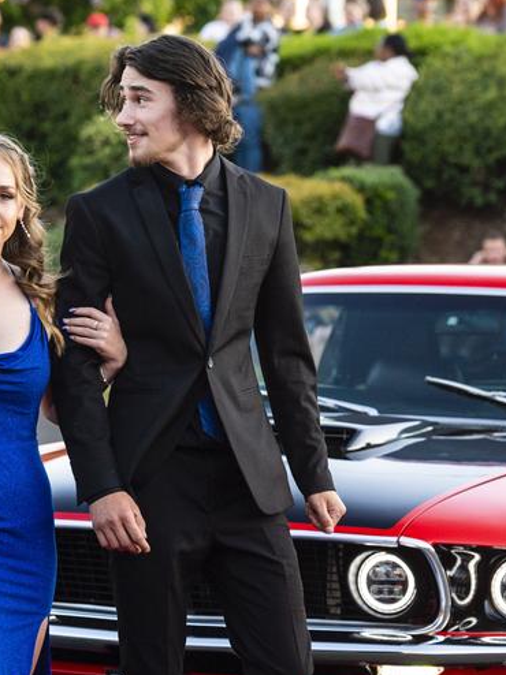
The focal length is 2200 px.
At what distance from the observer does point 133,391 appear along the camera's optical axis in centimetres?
510

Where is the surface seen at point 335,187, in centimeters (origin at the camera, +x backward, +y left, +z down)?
(-2059, -77, -140)

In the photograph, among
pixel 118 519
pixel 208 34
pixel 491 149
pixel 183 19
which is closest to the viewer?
pixel 118 519

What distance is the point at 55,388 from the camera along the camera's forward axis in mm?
5215

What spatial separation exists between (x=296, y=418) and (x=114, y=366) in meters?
0.49

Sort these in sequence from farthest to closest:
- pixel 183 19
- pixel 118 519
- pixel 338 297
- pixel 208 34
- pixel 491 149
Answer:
pixel 183 19 > pixel 208 34 > pixel 491 149 > pixel 338 297 > pixel 118 519

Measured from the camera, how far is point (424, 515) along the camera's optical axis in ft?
20.3

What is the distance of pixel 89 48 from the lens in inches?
982

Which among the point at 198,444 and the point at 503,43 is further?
the point at 503,43

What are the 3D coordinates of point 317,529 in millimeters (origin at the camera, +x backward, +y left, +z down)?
(-5928, -176, 519)

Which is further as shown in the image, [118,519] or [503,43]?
[503,43]

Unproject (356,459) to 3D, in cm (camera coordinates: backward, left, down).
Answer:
(-665, -31, 37)

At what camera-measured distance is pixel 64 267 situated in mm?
5220

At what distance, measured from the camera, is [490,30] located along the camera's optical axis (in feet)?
78.3

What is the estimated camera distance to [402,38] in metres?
21.6

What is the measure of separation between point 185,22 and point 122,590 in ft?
182

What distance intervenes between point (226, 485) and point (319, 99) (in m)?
18.1

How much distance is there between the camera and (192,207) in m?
5.16

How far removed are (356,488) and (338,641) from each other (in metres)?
0.46

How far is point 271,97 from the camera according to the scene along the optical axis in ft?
76.9

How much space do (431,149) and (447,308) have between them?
46.6 ft

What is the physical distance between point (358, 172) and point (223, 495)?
53.3ft

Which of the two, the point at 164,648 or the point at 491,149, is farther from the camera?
the point at 491,149
